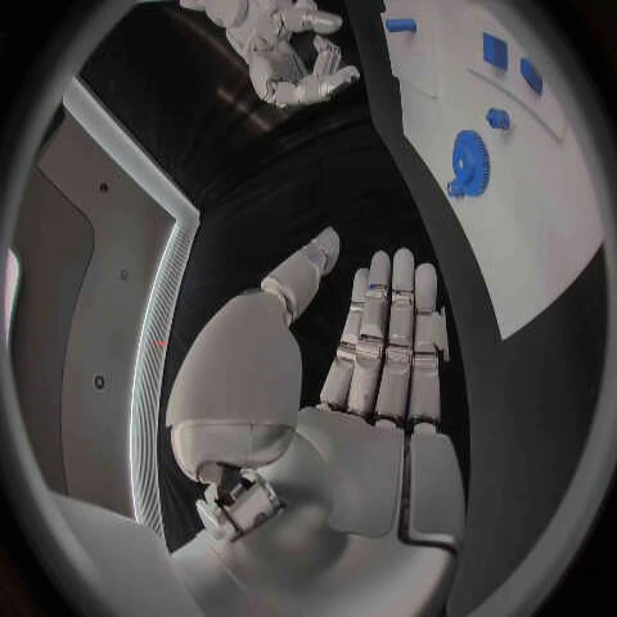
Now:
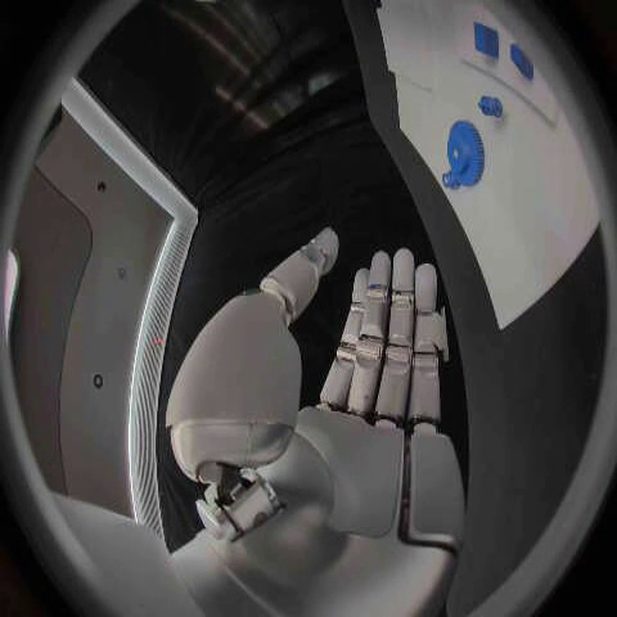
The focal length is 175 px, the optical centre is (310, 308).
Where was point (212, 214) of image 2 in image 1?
[214, 215]
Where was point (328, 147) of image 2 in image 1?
[330, 149]
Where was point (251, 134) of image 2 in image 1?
[253, 136]
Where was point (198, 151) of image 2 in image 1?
[200, 152]
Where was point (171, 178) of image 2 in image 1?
[173, 179]
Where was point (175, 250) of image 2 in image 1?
[177, 251]
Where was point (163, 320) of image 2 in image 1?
[165, 323]
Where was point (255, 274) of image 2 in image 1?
[256, 274]
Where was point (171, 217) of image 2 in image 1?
[173, 219]
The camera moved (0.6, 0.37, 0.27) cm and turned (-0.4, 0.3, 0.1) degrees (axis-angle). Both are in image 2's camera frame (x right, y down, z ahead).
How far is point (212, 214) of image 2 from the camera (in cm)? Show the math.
In image 1: (214, 215)
Lens distortion: too large to triangulate
Depth ≈ 134.4 cm
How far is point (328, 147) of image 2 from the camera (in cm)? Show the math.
In image 1: (330, 149)
Lens distortion: too large to triangulate
Depth ≈ 96.0 cm
